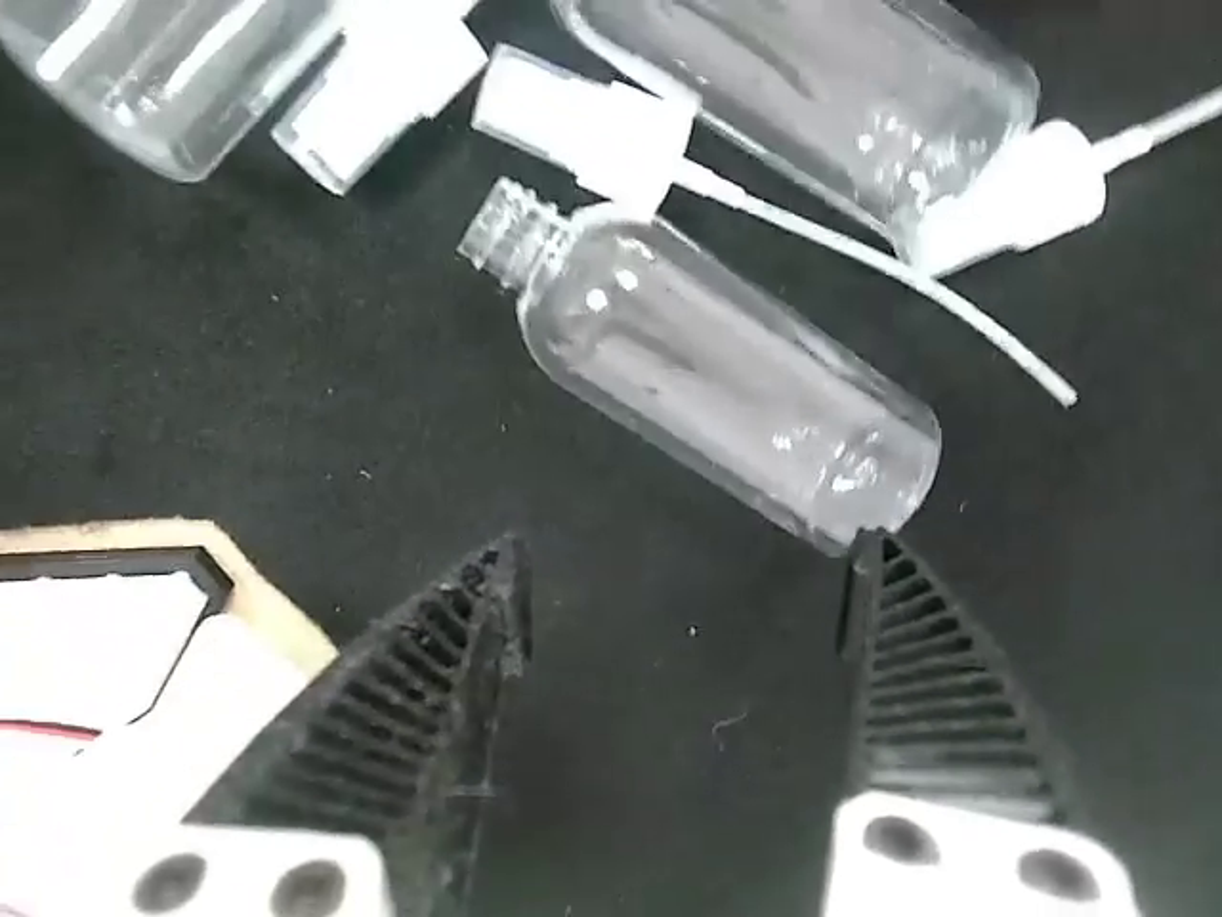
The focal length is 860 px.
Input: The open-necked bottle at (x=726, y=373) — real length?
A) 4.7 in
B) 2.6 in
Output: A
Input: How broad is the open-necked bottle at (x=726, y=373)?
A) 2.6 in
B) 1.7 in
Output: B
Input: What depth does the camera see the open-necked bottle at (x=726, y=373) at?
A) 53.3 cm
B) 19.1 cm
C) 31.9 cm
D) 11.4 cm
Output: B
